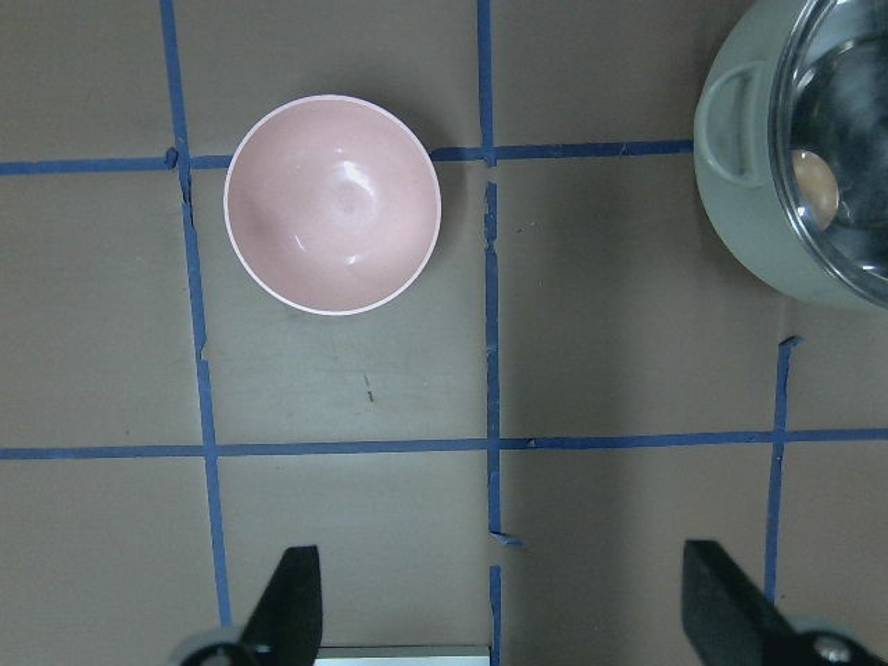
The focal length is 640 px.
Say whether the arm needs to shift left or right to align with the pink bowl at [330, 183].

Left, as far as I can tell.

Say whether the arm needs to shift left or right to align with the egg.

Right, as far as I can tell.

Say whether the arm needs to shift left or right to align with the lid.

Right, as far as I can tell.

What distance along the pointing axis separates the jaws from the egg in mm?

Around 269 mm to go.

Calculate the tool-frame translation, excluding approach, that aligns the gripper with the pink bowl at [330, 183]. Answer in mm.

It's 103 mm to the left and 138 mm up in the gripper's frame.

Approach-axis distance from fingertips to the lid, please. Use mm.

Approximately 304 mm.

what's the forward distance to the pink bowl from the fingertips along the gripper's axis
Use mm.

350 mm in the pointing direction.

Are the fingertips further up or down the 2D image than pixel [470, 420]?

The fingertips are further down in the 2D image.

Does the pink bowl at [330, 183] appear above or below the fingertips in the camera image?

In the camera image, the pink bowl at [330, 183] is above the fingertips.

